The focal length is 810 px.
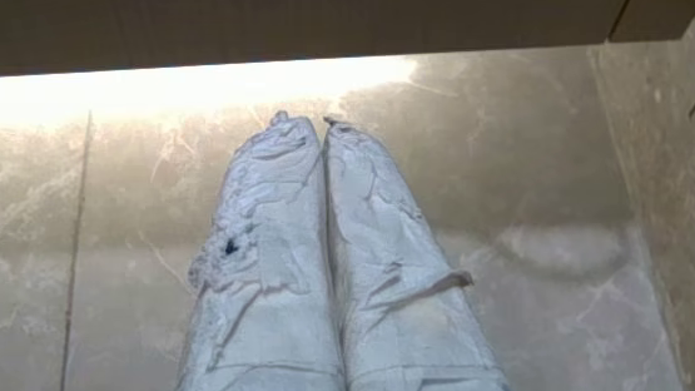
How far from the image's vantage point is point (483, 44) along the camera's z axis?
0.666m

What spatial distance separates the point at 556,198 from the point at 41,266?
1.709ft

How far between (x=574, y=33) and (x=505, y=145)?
222 millimetres

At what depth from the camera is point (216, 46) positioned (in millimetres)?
639

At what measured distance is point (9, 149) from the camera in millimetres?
849

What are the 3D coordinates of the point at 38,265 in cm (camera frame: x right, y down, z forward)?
(-31.3, 7.0, 78.6)

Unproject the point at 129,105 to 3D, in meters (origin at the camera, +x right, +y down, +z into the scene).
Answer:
(-0.244, -0.100, 0.882)

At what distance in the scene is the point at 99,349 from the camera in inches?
29.41

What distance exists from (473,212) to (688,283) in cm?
20.2

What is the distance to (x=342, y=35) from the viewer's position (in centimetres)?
64.0

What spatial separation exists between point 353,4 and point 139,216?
0.340 m

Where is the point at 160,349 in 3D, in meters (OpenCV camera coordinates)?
(-0.178, 0.145, 0.750)

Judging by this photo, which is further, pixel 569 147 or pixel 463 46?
pixel 569 147

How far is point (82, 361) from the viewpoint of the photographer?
74.1cm

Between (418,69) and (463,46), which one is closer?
(463,46)

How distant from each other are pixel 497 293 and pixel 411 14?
29.7 cm

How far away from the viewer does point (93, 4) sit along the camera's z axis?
0.584 meters

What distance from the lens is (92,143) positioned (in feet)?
2.810

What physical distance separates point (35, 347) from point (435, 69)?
51.3cm

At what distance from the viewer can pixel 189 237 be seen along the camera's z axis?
80.7 cm
